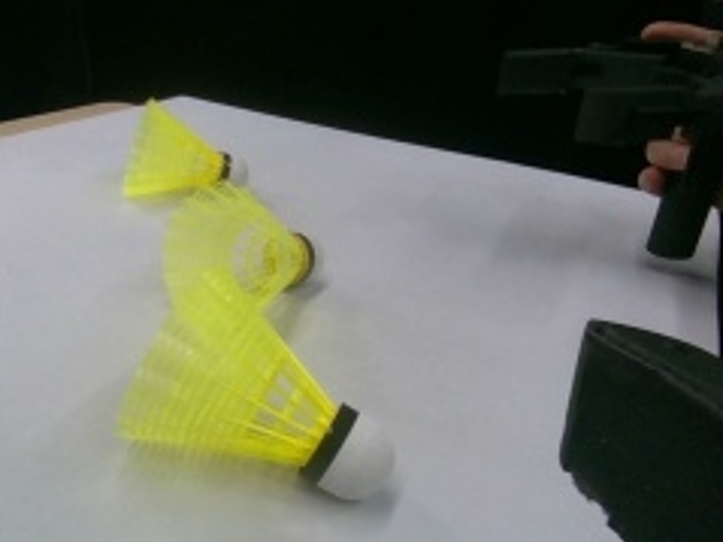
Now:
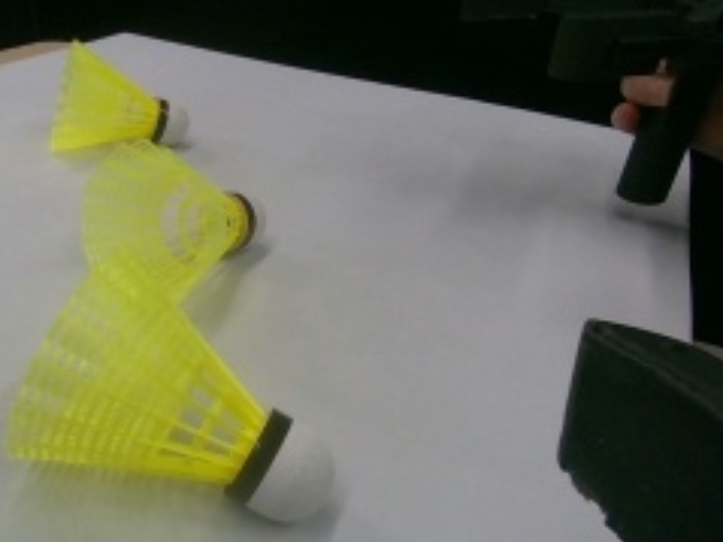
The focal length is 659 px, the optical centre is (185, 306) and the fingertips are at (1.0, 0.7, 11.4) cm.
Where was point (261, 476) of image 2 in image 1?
[331, 458]
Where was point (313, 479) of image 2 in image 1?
[376, 464]
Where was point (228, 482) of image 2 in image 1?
[302, 464]
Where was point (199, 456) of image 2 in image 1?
[281, 436]
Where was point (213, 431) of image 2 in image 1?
[293, 416]
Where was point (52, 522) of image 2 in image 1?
[149, 493]
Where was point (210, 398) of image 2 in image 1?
[291, 388]
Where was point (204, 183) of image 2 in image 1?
[273, 222]
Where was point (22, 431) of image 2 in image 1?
[135, 408]
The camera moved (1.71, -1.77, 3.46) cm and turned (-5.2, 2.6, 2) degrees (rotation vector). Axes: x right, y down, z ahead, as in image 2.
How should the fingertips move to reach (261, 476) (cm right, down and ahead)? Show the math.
In image 1: (331, 458)
Lens distortion: small
With the camera's turn undone = (331, 458) rotated by (5.2, -2.6, -2) degrees = (302, 391)
Disparity in y = 391 − 476 = -85 px
Pixels from centre = 391 − 306 = 85 px
Depth = (focal length × move down − pixels from centre × move ahead) / disparity = (659 × (-1.77) − 85 × 3.46) / (-85) = (-1166.43 − 294.1) / (-85) = -1460.53 / (-85) = 17.2 cm
Right of the camera = (x − centre x) × depth / focal length = (261 − 185) × 17.2 / 659 = 2.0 cm
Down from the camera = (y − centre y) × depth / focal length = (476 − 306) × 17.2 / 659 = 4.4 cm
Offset = (right, down, depth) − fingertips = (2.0, 4.4, 17.2) − (1.0, 0.7, 11.4) = (1.0, 3.7, 5.8) cm
Would the fingertips close on that exact spot? no
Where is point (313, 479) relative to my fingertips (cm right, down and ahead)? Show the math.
In image 1: (376, 464)
Lens distortion: small
With the camera's turn undone = (376, 464) rotated by (5.2, -2.6, -2) degrees = (345, 394)
Disparity in y = 394 − 479 = -85 px
Pixels from centre = 394 − 306 = 88 px
Depth = (focal length × move down − pixels from centre × move ahead) / disparity = (659 × (-1.77) − 88 × 3.46) / (-85) = (-1166.43 − 304.48) / (-85) = -1470.91 / (-85) = 17.3 cm
Right of the camera = (x − centre x) × depth / focal length = (313 − 185) × 17.3 / 659 = 3.4 cm
Down from the camera = (y − centre y) × depth / focal length = (479 − 306) × 17.3 / 659 = 4.5 cm
Offset = (right, down, depth) − fingertips = (3.4, 4.5, 17.3) − (1.0, 0.7, 11.4) = (2.4, 3.8, 5.9) cm
Would the fingertips close on that exact spot? no
